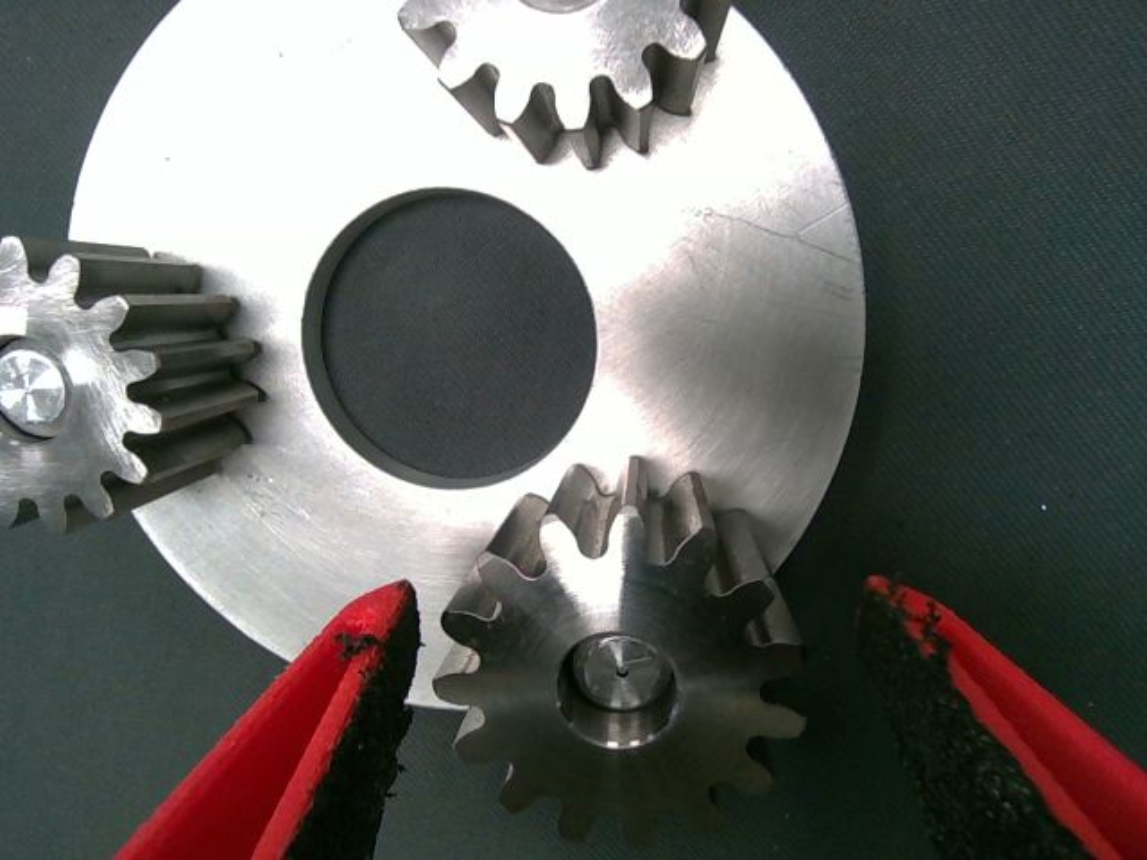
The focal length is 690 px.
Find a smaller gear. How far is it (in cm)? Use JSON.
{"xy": [120, 393], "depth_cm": 9.3}
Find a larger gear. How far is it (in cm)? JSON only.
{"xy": [622, 626], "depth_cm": 9.2}
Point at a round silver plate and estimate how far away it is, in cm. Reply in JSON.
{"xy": [264, 120], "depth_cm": 11.1}
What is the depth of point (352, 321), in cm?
12.3
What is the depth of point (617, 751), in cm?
9.6
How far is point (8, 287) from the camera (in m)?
0.092
